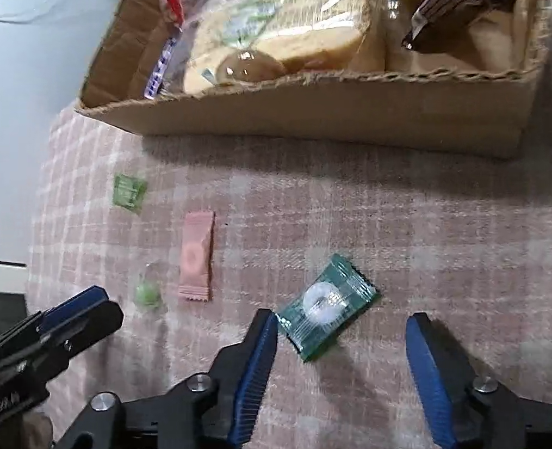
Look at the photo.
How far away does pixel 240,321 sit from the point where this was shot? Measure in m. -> about 0.17 m
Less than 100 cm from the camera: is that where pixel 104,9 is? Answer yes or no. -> yes
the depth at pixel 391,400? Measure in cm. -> about 12 cm
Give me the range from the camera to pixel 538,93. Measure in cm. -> about 10 cm
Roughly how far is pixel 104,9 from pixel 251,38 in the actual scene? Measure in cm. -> about 61 cm
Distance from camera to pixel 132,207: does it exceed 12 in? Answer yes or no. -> no
